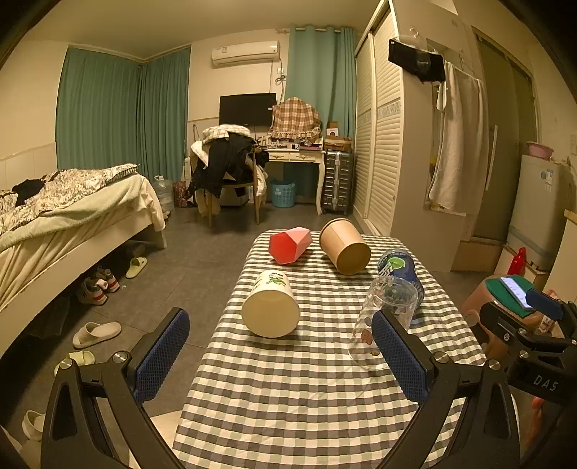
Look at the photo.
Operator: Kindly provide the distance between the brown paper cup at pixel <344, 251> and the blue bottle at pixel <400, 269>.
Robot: 11 centimeters.
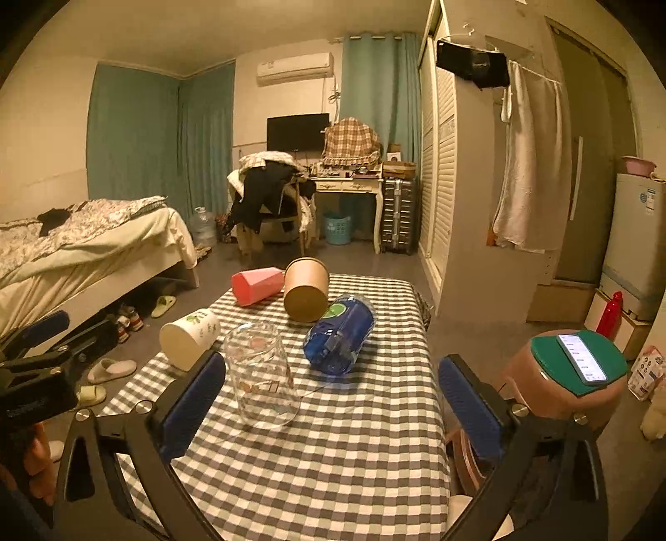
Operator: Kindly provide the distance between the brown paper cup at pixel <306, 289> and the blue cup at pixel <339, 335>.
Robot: 13 centimeters.
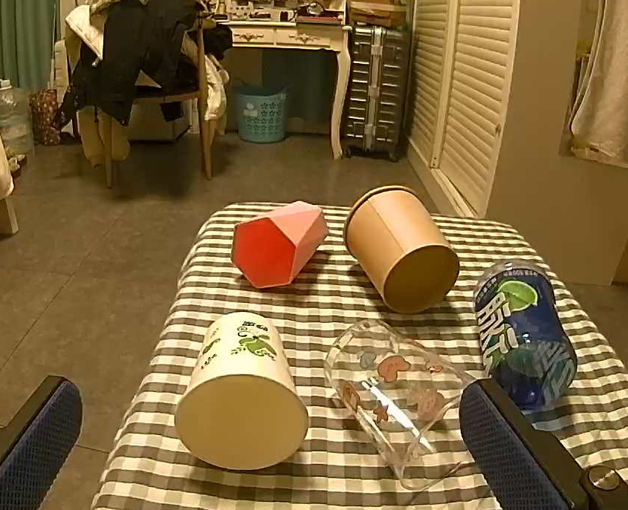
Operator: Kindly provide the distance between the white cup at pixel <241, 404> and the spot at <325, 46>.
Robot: 222 centimeters.
